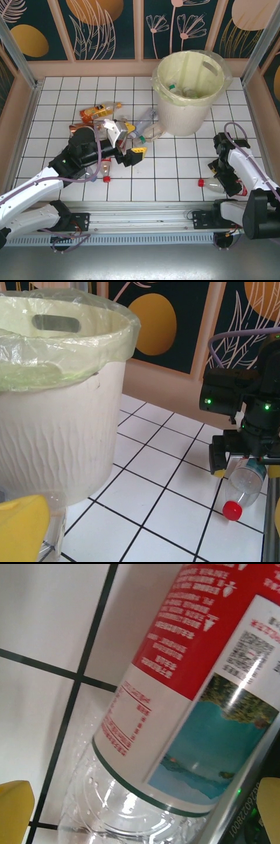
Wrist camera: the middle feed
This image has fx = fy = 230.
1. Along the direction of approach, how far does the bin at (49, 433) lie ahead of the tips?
0.193 m.
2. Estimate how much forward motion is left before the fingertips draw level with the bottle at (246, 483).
0.282 m.
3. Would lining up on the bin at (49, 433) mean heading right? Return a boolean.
False
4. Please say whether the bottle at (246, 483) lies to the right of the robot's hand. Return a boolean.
True
